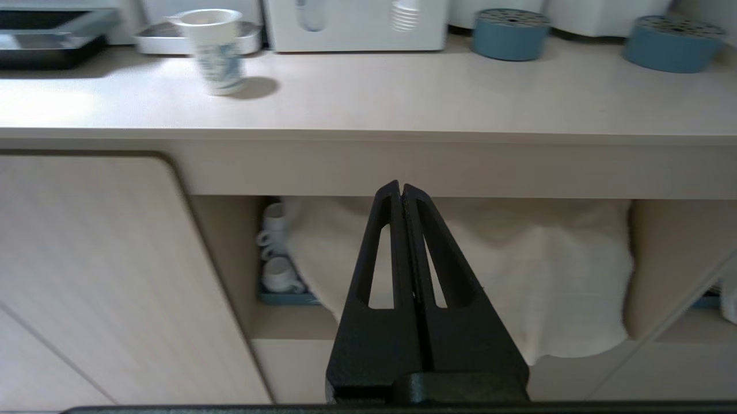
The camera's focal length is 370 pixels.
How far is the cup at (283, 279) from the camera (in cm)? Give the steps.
Actual size: about 7.6 cm
Opposite edges: (283, 293), (284, 257)
Size in the image = sqrt((284 - 283)^2 + (293 - 257)^2) = 36 px
Distance = focal length * actual size / size in the image = 370 * 7.6 / 36 = 78.1 cm
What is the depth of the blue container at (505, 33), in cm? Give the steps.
Actual size: about 11.0 cm
Opposite edges: (474, 29), (545, 39)
Size in the image = sqrt((545 - 474)^2 + (39 - 29)^2) = 72 px
Distance = focal length * actual size / size in the image = 370 * 11.0 / 72 = 56.5 cm
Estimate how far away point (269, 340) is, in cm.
76.0
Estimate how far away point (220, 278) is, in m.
0.611
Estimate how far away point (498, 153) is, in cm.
45.0
